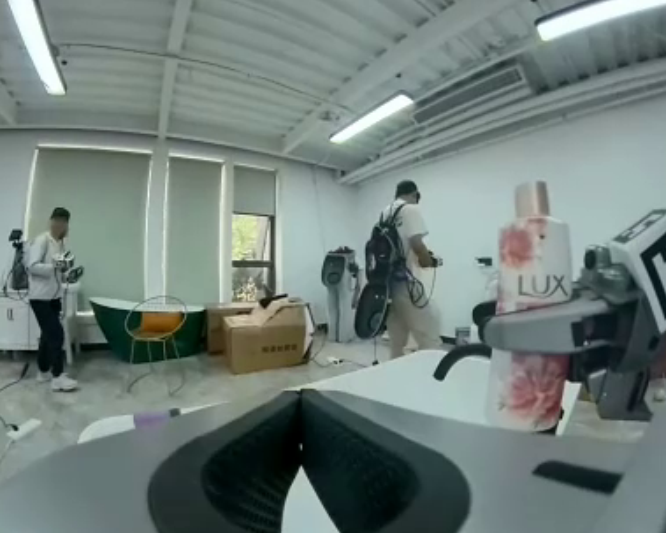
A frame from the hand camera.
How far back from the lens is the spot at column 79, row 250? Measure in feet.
8 feet.
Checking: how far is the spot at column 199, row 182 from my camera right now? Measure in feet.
11 feet.
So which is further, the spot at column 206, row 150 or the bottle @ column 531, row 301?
The spot at column 206, row 150.
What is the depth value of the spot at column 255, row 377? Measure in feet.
7 feet.
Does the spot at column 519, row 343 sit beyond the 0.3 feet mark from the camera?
Yep.
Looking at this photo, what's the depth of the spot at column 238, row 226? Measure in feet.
12 feet.
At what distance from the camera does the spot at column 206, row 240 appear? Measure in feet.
11 feet.
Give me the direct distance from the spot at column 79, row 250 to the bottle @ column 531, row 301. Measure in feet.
12 feet.
